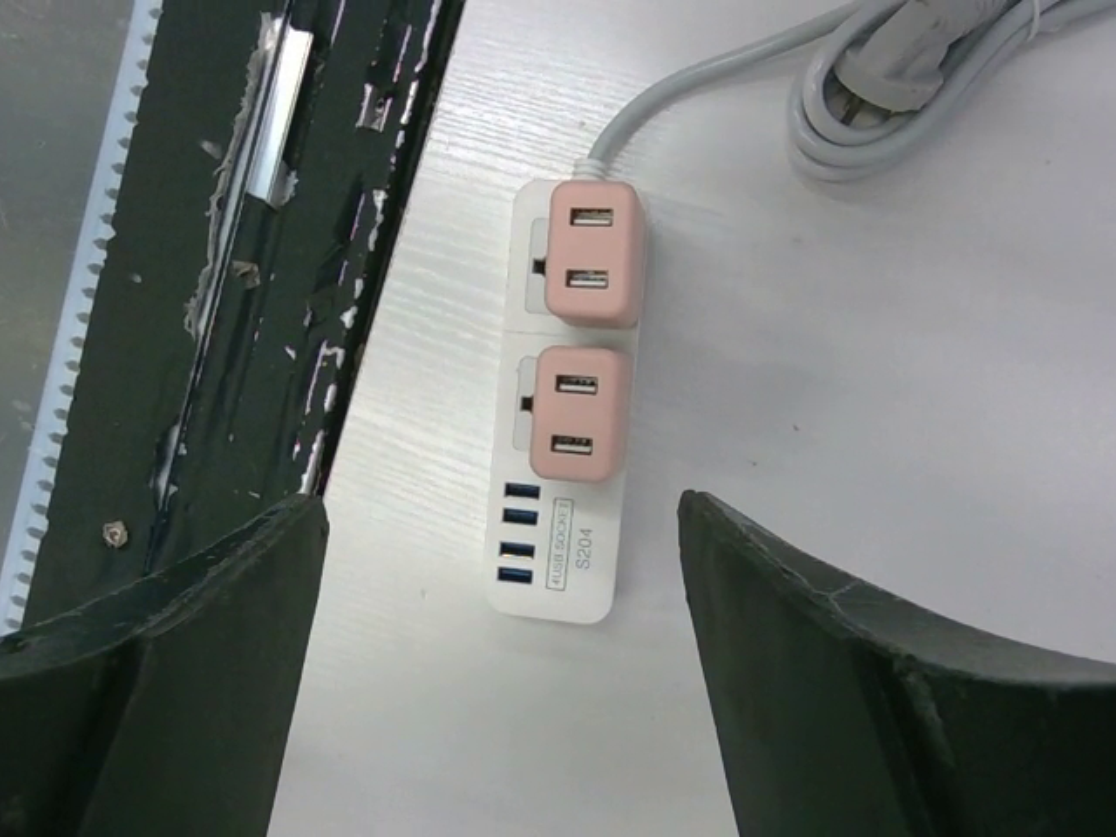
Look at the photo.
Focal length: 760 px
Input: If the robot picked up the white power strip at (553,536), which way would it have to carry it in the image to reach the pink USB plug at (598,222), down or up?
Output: up
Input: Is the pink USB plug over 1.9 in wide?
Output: no
